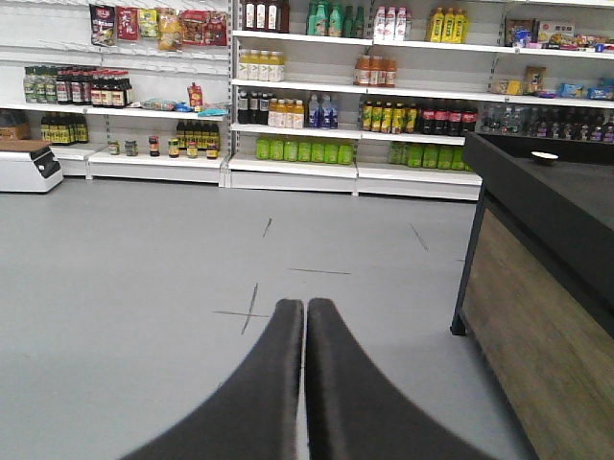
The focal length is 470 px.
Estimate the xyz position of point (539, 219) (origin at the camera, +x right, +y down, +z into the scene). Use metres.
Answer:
(0.528, 0.007, 1.070)

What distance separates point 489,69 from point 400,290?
6.874 feet

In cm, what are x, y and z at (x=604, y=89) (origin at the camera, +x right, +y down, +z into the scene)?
(206.1, -87.4, 326.7)

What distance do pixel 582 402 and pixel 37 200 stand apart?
290.2cm

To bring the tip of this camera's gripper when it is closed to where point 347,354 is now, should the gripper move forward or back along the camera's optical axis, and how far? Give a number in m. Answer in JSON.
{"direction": "back", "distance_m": 0.031}

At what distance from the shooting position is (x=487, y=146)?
140.6cm

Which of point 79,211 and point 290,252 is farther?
point 79,211

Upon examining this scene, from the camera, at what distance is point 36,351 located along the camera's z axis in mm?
1572

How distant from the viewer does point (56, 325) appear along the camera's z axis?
5.598 ft

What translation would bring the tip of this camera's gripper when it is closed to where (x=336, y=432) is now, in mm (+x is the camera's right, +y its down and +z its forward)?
(4, -1, -55)

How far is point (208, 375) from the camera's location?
150.9cm

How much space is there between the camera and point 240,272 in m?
2.162

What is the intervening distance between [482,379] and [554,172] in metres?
0.703

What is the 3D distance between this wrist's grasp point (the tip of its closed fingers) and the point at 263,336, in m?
0.029

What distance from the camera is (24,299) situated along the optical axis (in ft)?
6.077

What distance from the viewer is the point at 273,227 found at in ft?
8.796

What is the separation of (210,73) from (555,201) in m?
2.913

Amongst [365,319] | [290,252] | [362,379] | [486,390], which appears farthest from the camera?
[290,252]

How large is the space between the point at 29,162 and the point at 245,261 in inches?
63.69

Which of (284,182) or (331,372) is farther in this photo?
(284,182)

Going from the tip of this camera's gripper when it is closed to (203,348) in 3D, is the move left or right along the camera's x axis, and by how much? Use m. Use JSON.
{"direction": "left", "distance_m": 0.343}

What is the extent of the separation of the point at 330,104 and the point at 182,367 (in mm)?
2213

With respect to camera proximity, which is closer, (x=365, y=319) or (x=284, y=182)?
(x=365, y=319)

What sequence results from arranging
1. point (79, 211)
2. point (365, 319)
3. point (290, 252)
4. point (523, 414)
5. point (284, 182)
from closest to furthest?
point (523, 414) → point (365, 319) → point (290, 252) → point (79, 211) → point (284, 182)

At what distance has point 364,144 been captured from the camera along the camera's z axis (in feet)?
11.760

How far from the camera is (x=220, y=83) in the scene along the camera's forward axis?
3.487 metres

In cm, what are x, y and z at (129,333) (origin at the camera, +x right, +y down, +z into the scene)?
(-61.4, 41.2, 169.1)
